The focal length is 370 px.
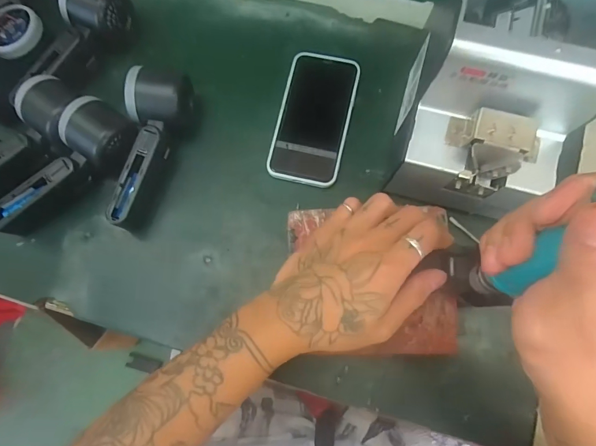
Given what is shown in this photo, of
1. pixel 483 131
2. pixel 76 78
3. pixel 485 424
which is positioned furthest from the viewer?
pixel 76 78

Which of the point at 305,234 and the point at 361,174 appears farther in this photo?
the point at 361,174

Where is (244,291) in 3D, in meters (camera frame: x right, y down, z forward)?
(-0.054, 0.069, 0.371)

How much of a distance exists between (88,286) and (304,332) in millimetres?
230

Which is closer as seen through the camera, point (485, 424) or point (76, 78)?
point (485, 424)

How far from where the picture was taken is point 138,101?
0.366m

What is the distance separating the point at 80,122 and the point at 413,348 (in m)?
0.370

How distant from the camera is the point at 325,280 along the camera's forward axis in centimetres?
28.1

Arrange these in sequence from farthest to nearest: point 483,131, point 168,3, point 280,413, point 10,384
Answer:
1. point 10,384
2. point 280,413
3. point 168,3
4. point 483,131

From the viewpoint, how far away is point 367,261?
277 millimetres

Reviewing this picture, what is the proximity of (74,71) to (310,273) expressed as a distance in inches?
13.48

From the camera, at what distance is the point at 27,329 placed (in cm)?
104.9

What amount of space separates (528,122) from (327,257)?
18.6 cm

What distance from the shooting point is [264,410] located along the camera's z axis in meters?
0.501

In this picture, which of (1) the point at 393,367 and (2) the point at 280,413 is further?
(2) the point at 280,413

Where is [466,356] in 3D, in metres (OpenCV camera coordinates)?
(0.161, 0.130, 0.364)

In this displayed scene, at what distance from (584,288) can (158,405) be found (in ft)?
0.884

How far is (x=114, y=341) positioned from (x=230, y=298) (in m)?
0.625

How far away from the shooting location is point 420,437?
481 mm

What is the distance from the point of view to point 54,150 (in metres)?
0.394

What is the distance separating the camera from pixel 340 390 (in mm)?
348

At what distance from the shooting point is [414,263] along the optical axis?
10.89 inches

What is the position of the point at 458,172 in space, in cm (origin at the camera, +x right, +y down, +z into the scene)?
(13.1, -4.0, 32.0)
